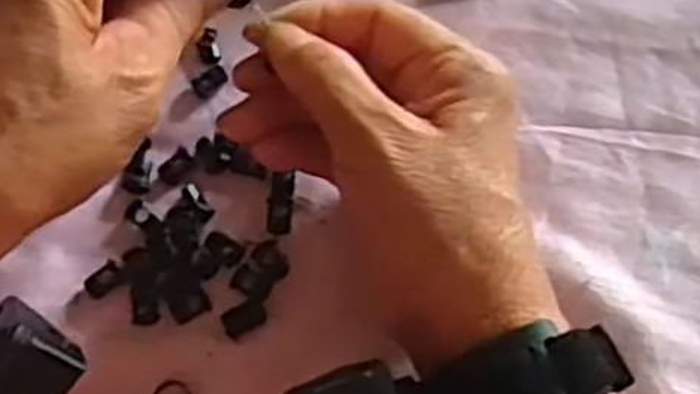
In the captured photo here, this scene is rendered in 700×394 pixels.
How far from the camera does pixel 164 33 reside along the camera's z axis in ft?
1.023

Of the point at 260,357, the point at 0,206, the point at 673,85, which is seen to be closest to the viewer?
the point at 0,206

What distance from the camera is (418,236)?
1.046 ft

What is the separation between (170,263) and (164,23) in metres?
0.103

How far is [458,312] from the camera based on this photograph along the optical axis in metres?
0.319

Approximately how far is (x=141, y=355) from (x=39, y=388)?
0.204 ft

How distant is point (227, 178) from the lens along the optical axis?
15.61 inches

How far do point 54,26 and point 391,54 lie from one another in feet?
0.385

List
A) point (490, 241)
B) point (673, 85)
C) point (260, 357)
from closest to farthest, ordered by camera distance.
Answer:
point (490, 241), point (260, 357), point (673, 85)

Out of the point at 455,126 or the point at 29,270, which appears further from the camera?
the point at 29,270

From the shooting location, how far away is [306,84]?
33.7cm

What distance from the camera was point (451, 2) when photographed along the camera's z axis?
1.382 feet

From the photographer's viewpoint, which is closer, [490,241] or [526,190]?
[490,241]

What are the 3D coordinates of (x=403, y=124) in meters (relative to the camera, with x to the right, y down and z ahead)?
(0.017, -0.022, 0.323)

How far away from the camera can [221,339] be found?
14.77 inches

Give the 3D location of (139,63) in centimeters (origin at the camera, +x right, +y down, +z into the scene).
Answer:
(-5.9, -3.7, 29.6)

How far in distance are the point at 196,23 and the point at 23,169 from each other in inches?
3.04

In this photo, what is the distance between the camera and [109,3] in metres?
0.306

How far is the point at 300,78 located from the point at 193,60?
8.8 centimetres

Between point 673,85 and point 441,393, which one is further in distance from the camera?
point 673,85

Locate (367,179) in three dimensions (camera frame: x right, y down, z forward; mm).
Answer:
(6, -5, 324)

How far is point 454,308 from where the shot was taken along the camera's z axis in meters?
0.319

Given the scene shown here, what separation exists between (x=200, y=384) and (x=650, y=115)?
19.8 centimetres
